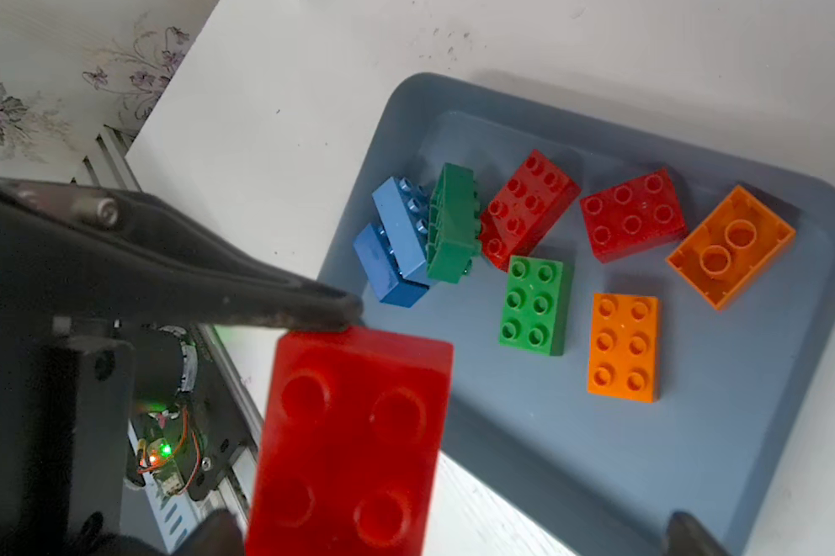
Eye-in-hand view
Q1. If this photo were flipped top-to-bottom, on which side of centre would the grey-blue tray at x=587, y=468 be: left or right?
A1. right

Q2. Pulling a string tight with the flat green brick at x=534, y=304 as the anchor and the long red brick at x=349, y=504 as the far end, which way does it stretch in the image, left or right?
A2. left

Q3. A vertical partition drawn in the image halfway between the long red brick at x=349, y=504 and the flat green brick at x=534, y=304 splits the picture in two. Which part holds the flat green brick at x=534, y=304: right or left?
A3. right

